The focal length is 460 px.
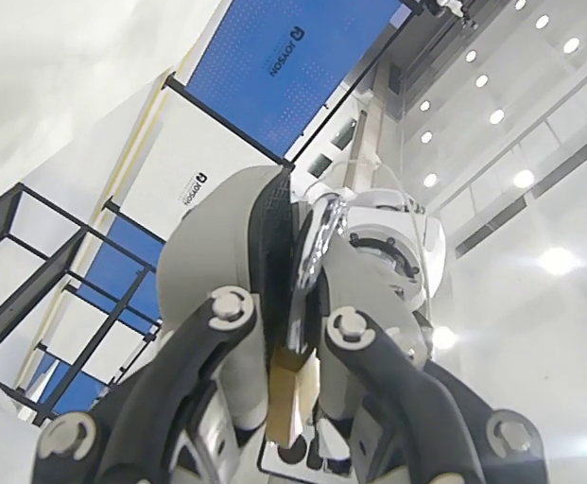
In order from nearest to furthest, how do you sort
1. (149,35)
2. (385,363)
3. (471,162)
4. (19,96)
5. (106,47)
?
(385,363)
(19,96)
(106,47)
(149,35)
(471,162)

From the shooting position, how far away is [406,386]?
150 mm

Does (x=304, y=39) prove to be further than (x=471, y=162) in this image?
No

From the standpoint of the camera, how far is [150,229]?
4764 mm

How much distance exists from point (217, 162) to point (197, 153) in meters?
0.198

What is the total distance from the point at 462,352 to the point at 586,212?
376.8cm

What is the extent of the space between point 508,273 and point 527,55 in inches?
215.19

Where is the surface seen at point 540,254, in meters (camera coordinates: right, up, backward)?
(5.060, -0.266, -9.125)

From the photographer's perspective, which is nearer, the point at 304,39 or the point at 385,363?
the point at 385,363

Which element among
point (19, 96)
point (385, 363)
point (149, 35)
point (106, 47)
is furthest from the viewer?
point (149, 35)

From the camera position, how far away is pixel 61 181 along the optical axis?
2.798 m

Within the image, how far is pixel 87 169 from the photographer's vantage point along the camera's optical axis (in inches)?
124.07

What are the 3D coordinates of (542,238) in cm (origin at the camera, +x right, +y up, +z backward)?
(511.9, 6.3, -914.3)

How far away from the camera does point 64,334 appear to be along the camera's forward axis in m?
6.690

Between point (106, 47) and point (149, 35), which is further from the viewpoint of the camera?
point (149, 35)

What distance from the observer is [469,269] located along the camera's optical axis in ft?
32.700

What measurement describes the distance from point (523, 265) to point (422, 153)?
4.036 meters

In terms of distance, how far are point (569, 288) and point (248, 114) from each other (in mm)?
7690

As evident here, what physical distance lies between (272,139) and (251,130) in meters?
0.179

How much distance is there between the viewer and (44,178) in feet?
8.252

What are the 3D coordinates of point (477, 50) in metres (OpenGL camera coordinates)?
(4.919, 5.096, -11.598)

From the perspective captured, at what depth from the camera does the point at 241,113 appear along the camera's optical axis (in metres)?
3.481

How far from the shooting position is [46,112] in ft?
0.999
